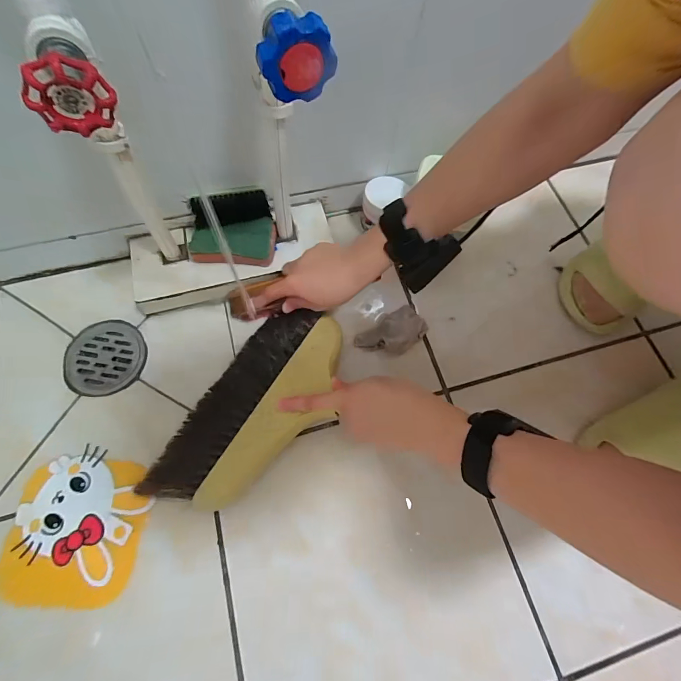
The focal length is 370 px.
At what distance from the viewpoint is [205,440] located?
0.43 m

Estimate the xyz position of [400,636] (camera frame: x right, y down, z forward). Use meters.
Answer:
(0.061, 0.302, 0.396)

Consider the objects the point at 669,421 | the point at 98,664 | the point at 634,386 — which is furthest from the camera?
the point at 634,386

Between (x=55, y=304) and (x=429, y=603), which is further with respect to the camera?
(x=55, y=304)

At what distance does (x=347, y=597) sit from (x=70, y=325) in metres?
0.49

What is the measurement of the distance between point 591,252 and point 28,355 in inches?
30.97

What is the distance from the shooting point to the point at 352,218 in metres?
0.58

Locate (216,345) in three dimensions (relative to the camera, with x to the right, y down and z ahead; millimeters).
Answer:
(-169, 5, 507)

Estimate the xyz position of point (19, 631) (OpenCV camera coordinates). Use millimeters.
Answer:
(-316, 284, 377)

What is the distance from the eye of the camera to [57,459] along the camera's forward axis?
0.44 meters

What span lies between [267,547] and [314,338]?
237 millimetres

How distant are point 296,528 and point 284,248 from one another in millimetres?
347

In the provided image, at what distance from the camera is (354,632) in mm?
394

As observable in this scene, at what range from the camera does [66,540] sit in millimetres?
410

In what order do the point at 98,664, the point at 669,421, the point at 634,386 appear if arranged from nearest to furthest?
1. the point at 98,664
2. the point at 669,421
3. the point at 634,386

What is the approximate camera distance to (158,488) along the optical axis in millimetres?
409

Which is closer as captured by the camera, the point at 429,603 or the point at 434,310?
the point at 429,603

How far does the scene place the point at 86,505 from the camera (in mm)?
421

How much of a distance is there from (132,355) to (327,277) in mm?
291

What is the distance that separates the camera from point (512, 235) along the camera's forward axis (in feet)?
1.96

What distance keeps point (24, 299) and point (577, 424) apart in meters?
0.76

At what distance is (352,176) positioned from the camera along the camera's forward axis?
20.77 inches

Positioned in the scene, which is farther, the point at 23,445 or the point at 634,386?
the point at 634,386
